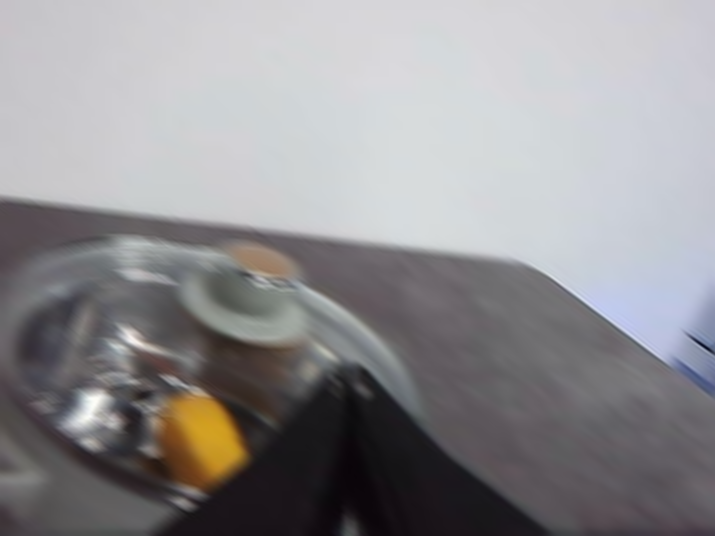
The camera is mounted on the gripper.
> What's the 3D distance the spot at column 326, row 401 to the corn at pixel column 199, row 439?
approximately 331 mm
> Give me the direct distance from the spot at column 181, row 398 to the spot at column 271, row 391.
approximately 61 mm
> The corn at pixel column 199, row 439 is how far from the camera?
approximately 426 mm
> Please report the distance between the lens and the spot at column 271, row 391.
approximately 488 mm
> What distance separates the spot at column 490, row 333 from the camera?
approximately 942 mm
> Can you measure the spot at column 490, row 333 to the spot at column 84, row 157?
approximately 517 mm
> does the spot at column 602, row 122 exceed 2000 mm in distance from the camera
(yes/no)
no
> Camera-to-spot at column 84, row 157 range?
approximately 814 mm
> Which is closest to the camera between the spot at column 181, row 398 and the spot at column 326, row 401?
the spot at column 326, row 401
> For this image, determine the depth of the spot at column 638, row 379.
approximately 986 mm
